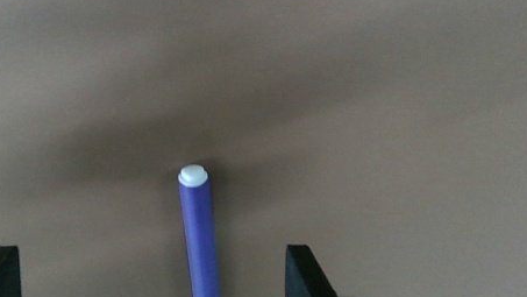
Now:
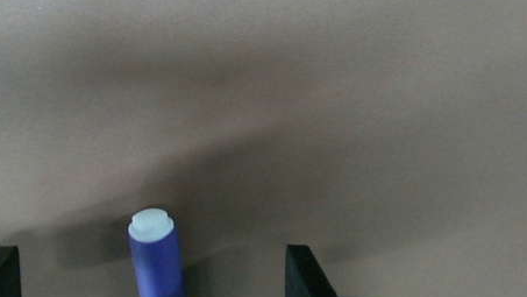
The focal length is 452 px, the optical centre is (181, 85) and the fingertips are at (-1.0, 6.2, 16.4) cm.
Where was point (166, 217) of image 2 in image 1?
[203, 171]
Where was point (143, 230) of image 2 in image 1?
[188, 179]
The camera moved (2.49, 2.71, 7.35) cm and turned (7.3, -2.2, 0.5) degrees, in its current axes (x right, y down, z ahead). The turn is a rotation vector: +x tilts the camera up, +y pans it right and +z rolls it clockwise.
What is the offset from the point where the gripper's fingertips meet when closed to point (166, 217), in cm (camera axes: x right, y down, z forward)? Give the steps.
Match in image 1: (203, 171)
Lens distortion: small
With the camera's turn undone = (203, 171) rotated by (-7.3, 2.2, -0.5) degrees = (223, 233)
Shift in x = 223 - 166 = 57 px
Pixels from centre = 223 - 181 = 42 px
Depth = (focal length * move right - pixels from centre * move ahead) / shift = (452 * 2.49 - 42 * 7.35) / 57 = (1125.48 - 308.7) / 57 = 816.78 / 57 = 14.3 cm
Right of the camera = (x - centre x) * depth / focal length = (166 - 181) * 14.3 / 452 = -0.5 cm
Down from the camera = (y - centre y) * depth / focal length = (217 - 85) * 14.3 / 452 = 4.2 cm
Offset = (right, down, depth) - fingertips = (-0.5, 4.2, 14.3) - (-1.0, 6.2, 16.4) = (0.5, -2.0, -2.1) cm
Between the fingers? no
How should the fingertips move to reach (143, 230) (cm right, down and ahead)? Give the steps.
Match in image 1: (188, 179)
Lens distortion: small
With the camera's turn undone = (188, 179) rotated by (-7.3, 2.2, -0.5) degrees = (207, 241)
Shift in x = 207 - 143 = 64 px
Pixels from centre = 207 - 181 = 26 px
Depth = (focal length * move right - pixels from centre * move ahead) / shift = (452 * 2.49 - 26 * 7.35) / 64 = (1125.48 - 191.1) / 64 = 934.38 / 64 = 14.6 cm
Right of the camera = (x - centre x) * depth / focal length = (143 - 181) * 14.6 / 452 = -1.2 cm
Down from the camera = (y - centre y) * depth / focal length = (230 - 85) * 14.6 / 452 = 4.7 cm
Offset = (right, down, depth) - fingertips = (-1.2, 4.7, 14.6) - (-1.0, 6.2, 16.4) = (-0.2, -1.5, -1.8) cm
Between the fingers? maybe
